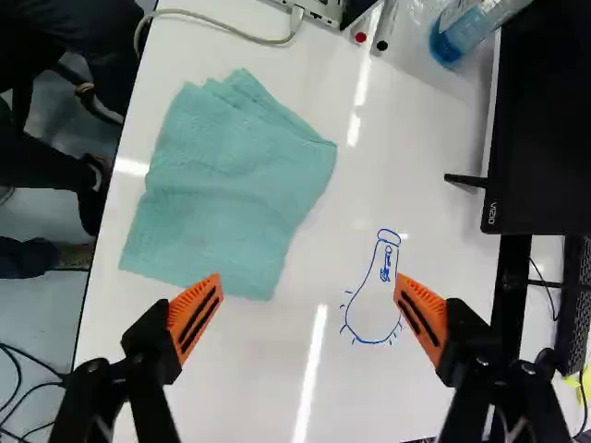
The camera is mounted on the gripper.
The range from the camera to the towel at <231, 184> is 0.242 m.
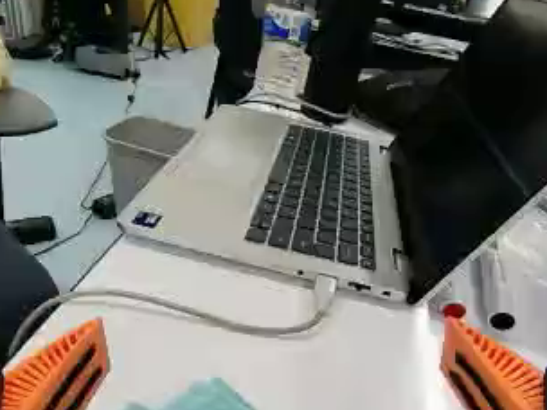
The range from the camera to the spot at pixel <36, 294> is 0.470 m.
